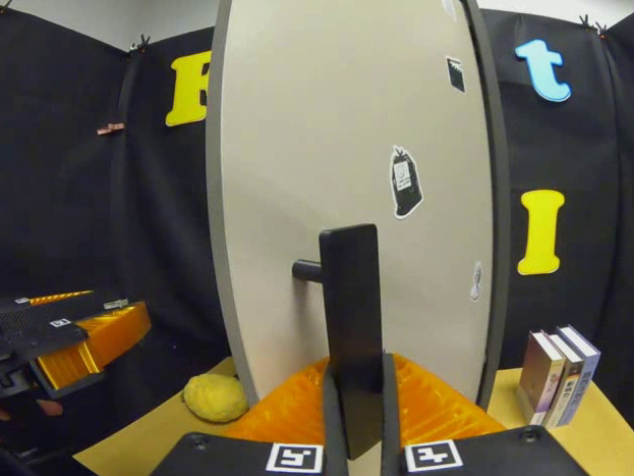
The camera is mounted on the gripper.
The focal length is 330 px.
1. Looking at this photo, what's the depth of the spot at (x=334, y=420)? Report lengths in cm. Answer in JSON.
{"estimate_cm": 9.2}
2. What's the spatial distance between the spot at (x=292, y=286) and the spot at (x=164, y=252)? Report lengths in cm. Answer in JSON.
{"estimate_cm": 52.0}
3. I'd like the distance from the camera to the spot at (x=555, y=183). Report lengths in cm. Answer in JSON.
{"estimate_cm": 50.0}
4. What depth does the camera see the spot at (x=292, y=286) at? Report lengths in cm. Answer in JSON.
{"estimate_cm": 12.9}
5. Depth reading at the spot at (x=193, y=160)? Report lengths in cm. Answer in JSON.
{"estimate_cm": 54.6}
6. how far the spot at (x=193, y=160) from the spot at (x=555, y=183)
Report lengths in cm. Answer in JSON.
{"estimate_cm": 68.9}
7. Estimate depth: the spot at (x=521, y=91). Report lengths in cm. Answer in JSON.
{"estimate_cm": 47.9}
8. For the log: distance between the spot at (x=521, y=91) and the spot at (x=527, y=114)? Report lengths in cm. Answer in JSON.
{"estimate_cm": 5.6}
